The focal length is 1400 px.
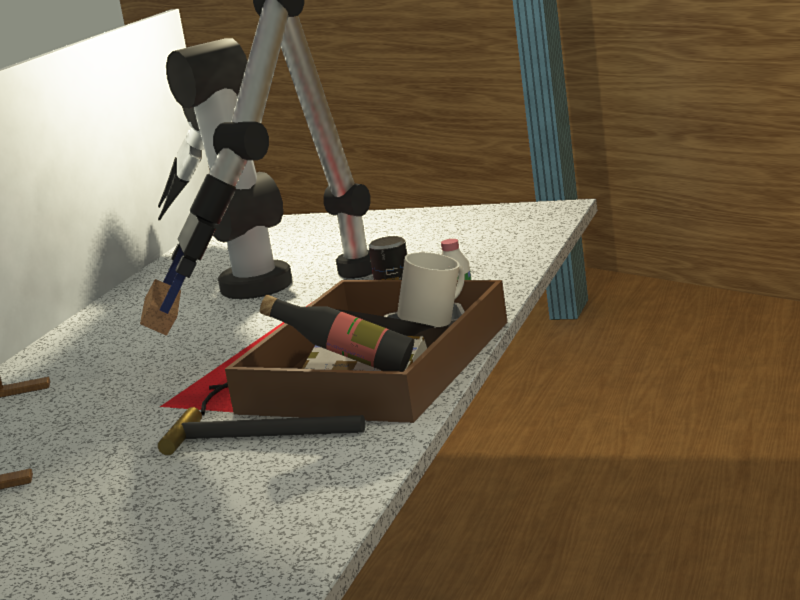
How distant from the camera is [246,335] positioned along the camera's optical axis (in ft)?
8.057

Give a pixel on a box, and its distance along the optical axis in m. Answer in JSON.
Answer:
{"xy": [154, 305], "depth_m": 2.232}

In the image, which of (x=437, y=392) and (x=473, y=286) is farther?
(x=473, y=286)

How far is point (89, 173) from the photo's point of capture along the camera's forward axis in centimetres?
278.6

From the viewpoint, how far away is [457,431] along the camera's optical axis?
390.8cm

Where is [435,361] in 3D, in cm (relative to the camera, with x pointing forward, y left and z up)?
(205.6, -5.2, -9.1)

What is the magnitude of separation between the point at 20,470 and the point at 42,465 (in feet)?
0.141

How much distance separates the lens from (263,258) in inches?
105.06

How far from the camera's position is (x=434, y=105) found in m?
5.459

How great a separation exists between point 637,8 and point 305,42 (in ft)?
7.696

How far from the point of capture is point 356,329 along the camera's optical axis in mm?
2031

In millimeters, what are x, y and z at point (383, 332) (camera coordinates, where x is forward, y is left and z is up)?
(2032, 24, -47)

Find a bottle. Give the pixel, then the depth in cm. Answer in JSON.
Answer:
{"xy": [344, 334], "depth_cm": 203.0}

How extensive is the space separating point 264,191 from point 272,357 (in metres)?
0.532

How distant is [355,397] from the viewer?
2013 millimetres

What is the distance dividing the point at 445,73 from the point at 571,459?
2.164m

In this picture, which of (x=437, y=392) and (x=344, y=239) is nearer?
(x=437, y=392)

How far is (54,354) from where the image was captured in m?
2.508

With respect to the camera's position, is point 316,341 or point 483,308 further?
point 483,308
